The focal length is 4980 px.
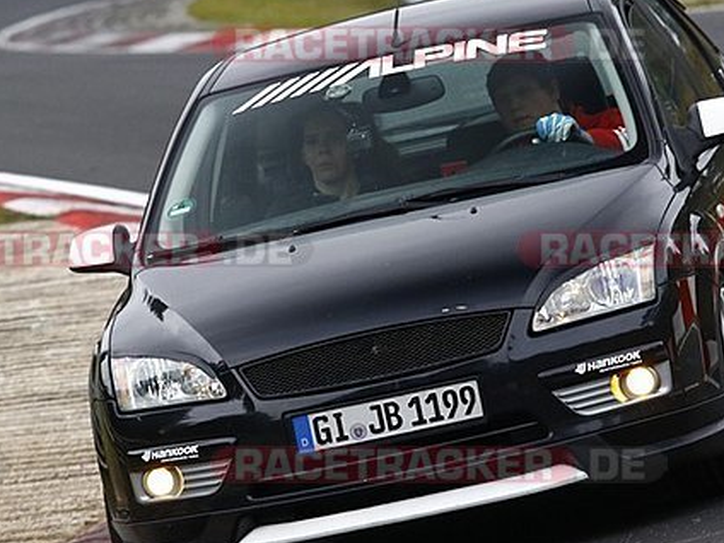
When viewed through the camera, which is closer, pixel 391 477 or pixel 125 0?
pixel 391 477

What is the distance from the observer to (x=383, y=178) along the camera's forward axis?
15.5 metres

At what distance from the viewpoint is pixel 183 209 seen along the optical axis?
1607 centimetres

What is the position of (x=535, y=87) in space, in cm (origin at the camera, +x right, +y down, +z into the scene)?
(55, -58, 1568)

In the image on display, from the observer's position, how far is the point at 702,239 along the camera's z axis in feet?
47.3

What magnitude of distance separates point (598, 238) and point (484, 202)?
37.7 inches

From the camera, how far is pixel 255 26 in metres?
47.8

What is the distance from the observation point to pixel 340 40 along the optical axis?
16.8 meters

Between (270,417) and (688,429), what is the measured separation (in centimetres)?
116

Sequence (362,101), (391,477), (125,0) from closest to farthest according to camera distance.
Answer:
(391,477), (362,101), (125,0)

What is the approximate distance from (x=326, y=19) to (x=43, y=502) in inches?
1176

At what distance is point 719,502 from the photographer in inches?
568

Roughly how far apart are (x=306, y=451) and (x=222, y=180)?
2.58 metres

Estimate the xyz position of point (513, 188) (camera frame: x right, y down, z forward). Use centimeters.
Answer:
(46, -25, 1504)

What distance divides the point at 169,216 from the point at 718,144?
5.86 feet

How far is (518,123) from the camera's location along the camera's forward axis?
1561cm

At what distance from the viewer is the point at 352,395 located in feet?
44.4

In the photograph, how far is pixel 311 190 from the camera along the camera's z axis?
15630 millimetres

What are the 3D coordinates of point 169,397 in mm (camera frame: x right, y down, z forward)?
(-539, 352, 13976)

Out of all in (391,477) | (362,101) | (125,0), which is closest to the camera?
(391,477)

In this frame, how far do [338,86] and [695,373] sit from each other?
8.69 feet

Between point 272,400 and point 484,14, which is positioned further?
point 484,14

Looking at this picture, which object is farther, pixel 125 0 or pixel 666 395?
pixel 125 0
